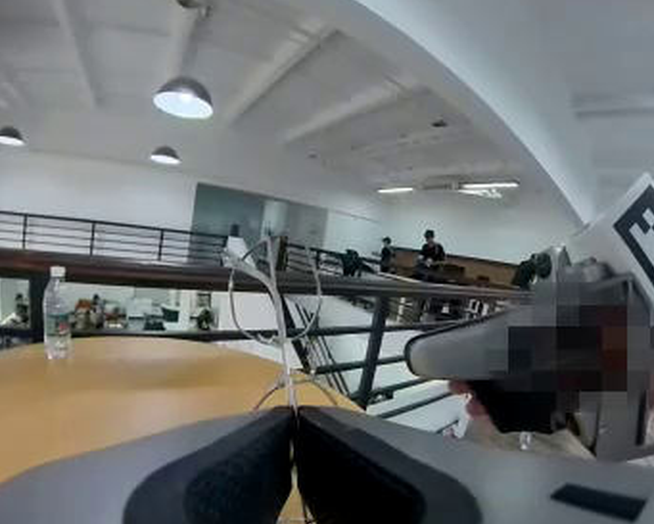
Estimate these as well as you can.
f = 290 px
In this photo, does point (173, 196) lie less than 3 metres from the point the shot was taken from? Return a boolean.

false

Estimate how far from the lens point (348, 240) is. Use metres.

8.095 metres

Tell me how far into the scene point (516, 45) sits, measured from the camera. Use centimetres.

175.0 centimetres

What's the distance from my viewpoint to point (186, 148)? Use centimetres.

562.3 centimetres

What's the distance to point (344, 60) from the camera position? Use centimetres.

349.2 centimetres

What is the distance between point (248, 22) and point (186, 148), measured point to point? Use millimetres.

3514 millimetres

